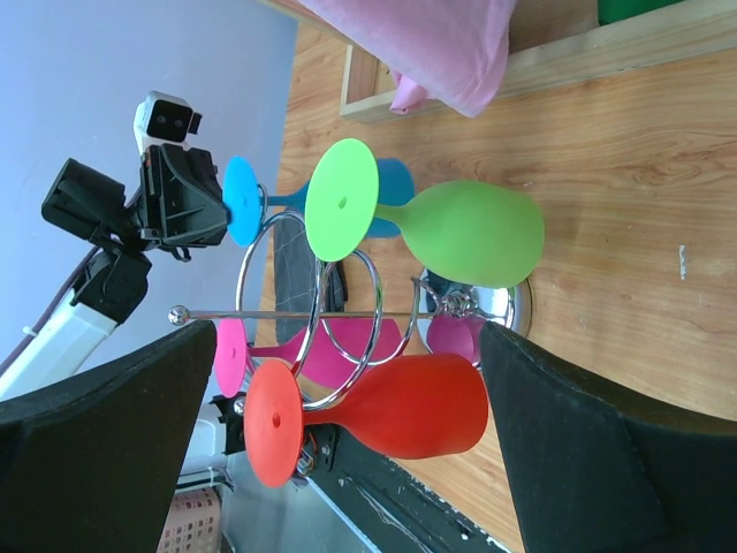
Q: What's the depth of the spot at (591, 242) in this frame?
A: Somewhere near 0.390 m.
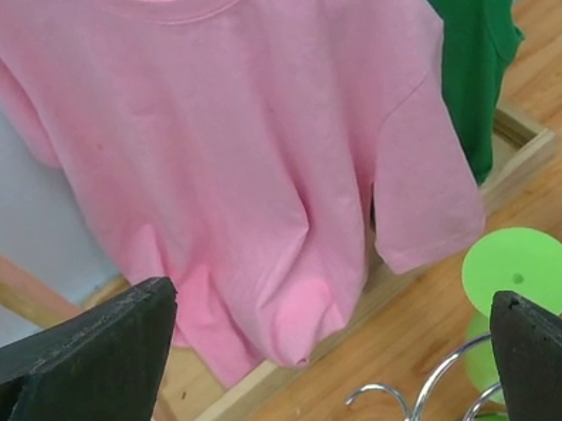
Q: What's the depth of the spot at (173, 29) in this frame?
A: Somewhere near 0.391 m.
